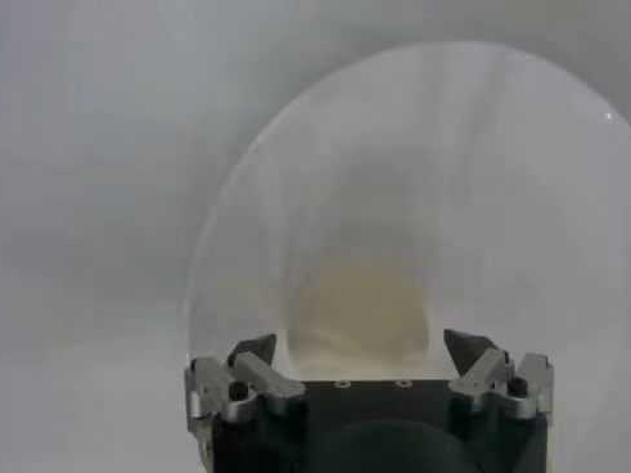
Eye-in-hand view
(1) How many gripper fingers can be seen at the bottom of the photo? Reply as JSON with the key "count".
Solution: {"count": 2}
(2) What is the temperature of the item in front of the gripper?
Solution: Can't tell from the photo.
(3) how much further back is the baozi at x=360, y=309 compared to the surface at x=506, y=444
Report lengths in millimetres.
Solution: 135
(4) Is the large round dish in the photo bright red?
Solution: No, it's white.
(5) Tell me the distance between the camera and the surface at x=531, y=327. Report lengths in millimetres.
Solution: 271
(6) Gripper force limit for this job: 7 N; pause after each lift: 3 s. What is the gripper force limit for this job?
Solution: The gripper force limit is 7 N.
